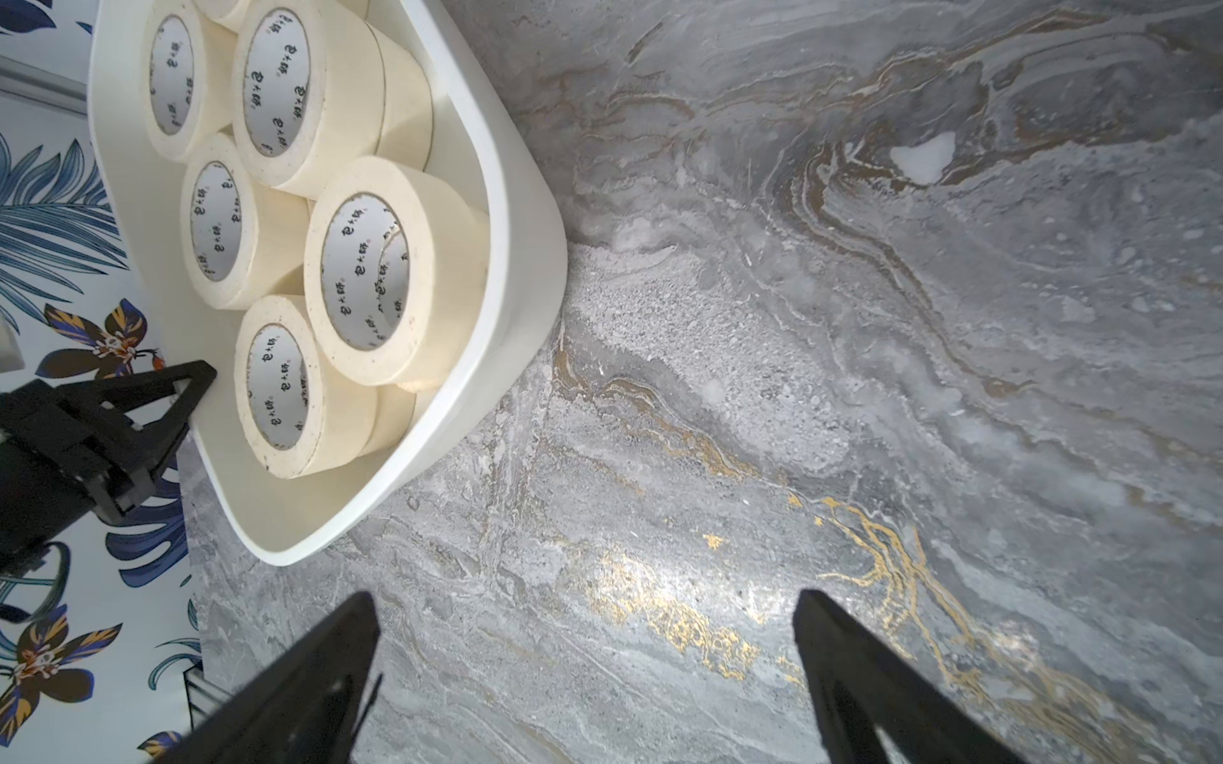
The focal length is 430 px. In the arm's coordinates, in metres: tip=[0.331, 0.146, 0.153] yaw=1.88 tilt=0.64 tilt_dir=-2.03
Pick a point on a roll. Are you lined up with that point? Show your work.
Roll: at (409, 240)
Spot straight below the gripper: (722, 472)
Error right in the picture ≈ -0.135 m
Error up in the picture ≈ 0.106 m
Picture right, in the arm's axes = (cos(yaw), sin(yaw)) = (cos(1.88), sin(1.88)) = (-0.304, 0.953)
Picture up, in the arm's axes = (-sin(yaw), cos(yaw)) = (-0.953, -0.304)
Move = error right × picture right + error up × picture up = -0.135 × (-0.304, 0.953) + 0.106 × (-0.953, -0.304) = (-0.060, -0.161) m
Target = tip + move = (0.331, 0.146) + (-0.060, -0.161) = (0.271, -0.015) m
Length of the move = √((-0.060)² + (-0.161)²) = 0.172 m
Lined up (within 0.02 m)? 0.172 ≥ 0.02, so no
